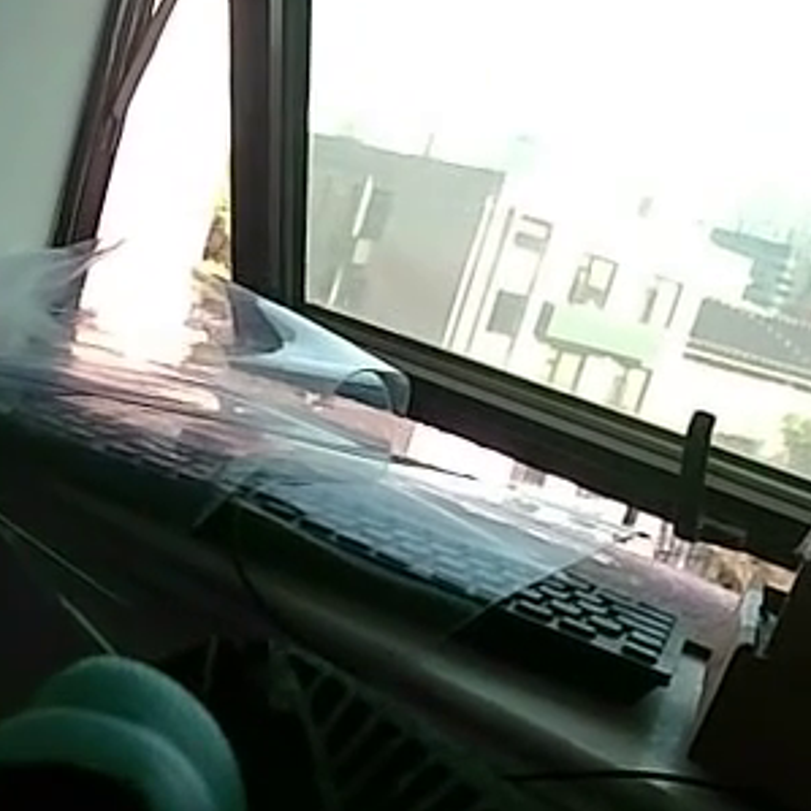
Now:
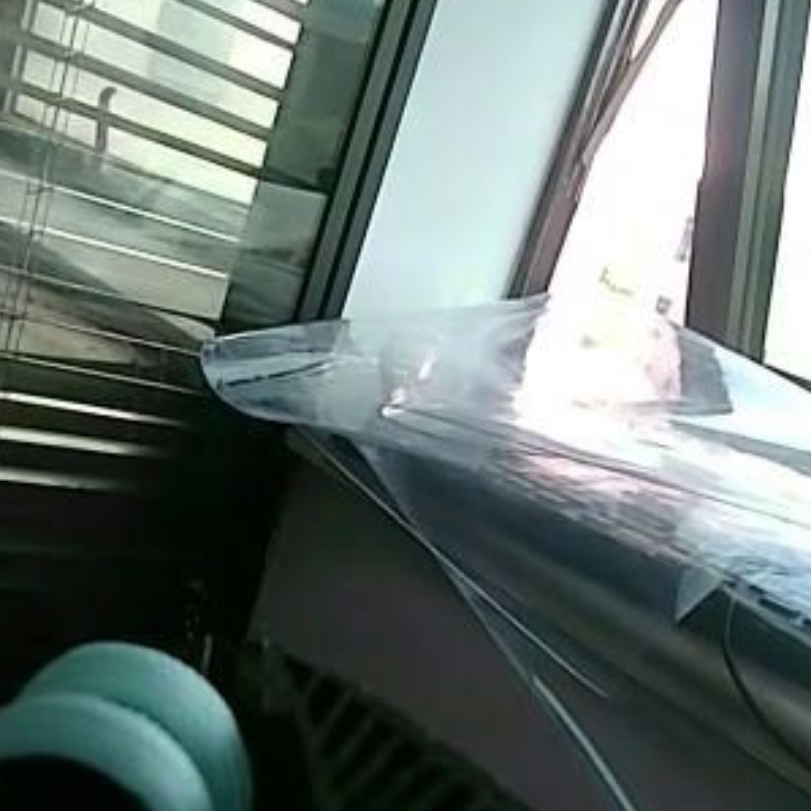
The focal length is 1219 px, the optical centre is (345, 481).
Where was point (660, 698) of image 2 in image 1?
[188, 603]
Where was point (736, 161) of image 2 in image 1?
[260, 115]
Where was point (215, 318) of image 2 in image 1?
out of view
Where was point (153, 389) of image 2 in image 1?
out of view
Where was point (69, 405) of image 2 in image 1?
out of view
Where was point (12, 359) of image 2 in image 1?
out of view
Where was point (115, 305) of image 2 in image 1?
out of view
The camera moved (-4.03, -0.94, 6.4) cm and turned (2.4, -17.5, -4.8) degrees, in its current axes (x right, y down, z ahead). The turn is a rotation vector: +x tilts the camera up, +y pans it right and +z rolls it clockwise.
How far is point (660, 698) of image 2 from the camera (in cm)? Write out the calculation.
Match in image 1: (188, 603)
Lens distortion: small
With the camera's turn undone = (188, 603) rotated by (-2.4, 17.5, 4.8) degrees = (551, 658)
Shift in x = 551 - 660 = -109 px
Pixels from centre = 551 - 345 = 206 px
Depth = (focal length * move right - pixels from centre * move ahead) / shift = (1219 * (-4.03) - 206 * 6.4) / (-109) = (-4912.57 - 1318.4) / (-109) = -6230.97 / (-109) = 57.2 cm
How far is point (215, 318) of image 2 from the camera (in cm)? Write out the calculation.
Match in image 1: out of view, so can't triangulate
Depth by eye ≈ 85.0 cm
